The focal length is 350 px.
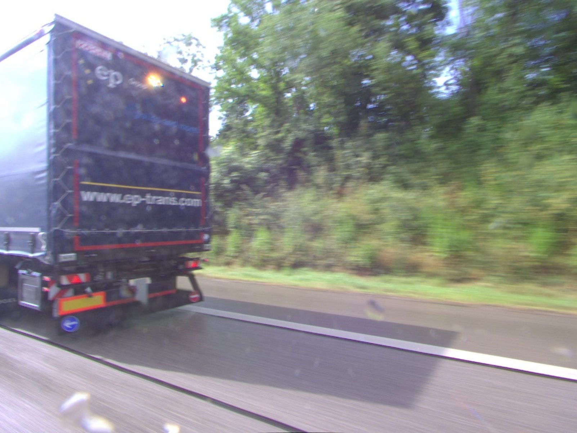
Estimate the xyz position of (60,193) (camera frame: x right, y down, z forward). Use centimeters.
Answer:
(-264, -26, 421)

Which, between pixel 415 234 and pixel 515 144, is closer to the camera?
pixel 415 234

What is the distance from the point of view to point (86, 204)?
4.23 meters

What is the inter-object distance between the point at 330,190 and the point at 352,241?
4472 millimetres

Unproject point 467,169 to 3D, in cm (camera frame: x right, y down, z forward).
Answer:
(667, -166, 1297)

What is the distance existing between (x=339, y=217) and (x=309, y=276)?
274 cm

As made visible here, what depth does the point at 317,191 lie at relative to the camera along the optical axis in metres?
16.5

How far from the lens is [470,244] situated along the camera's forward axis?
10.0 metres

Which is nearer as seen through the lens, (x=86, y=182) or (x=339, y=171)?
(x=86, y=182)

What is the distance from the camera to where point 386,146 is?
16.6 metres

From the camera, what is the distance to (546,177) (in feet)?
34.9

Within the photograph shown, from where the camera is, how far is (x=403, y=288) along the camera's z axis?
8499mm

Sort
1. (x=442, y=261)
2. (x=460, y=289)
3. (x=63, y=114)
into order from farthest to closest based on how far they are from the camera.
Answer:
(x=442, y=261), (x=460, y=289), (x=63, y=114)

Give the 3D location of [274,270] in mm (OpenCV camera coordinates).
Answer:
(-505, 1869, 12774)

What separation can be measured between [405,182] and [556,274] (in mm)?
6268

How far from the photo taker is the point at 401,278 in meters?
10.3

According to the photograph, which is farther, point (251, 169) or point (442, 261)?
point (251, 169)

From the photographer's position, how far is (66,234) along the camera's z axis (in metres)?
4.22

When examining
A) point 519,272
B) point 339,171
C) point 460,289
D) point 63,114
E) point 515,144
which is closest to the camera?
point 63,114

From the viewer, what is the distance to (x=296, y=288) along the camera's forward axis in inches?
357

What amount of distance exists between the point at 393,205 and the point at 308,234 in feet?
10.6

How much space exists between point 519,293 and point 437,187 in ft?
15.9

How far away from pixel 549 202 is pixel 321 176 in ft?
30.7
